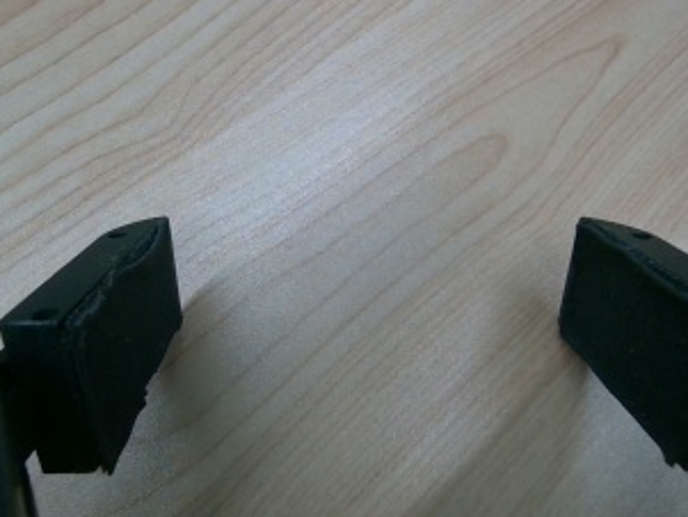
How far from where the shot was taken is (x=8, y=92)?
12.6 centimetres

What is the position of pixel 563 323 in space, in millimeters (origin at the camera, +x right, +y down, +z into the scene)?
(44, 13, 101)

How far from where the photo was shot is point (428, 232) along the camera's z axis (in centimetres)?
11.1

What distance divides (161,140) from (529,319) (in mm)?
94

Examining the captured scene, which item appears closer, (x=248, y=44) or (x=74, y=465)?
(x=74, y=465)

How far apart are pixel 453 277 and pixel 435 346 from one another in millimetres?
16

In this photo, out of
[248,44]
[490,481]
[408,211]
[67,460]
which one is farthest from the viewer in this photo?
[248,44]

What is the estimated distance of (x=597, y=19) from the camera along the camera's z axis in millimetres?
140

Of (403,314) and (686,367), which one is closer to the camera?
(686,367)

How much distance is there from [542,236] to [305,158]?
2.25 inches

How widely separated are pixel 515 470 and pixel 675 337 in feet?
0.130

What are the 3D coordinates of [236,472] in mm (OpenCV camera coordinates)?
(-20, 39, 90)

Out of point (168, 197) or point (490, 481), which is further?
point (168, 197)

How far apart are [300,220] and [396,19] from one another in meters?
0.069

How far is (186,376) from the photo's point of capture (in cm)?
9.7

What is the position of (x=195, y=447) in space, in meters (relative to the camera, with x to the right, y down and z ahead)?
(-0.028, 0.035, 0.092)

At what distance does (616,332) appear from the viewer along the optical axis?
7.7cm

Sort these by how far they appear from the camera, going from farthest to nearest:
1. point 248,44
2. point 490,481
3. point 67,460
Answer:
1. point 248,44
2. point 490,481
3. point 67,460

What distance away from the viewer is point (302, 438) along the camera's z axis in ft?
0.304

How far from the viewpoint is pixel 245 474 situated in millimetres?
90

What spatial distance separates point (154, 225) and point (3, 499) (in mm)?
49

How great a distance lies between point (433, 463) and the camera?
91 mm

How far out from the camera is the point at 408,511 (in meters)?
0.088
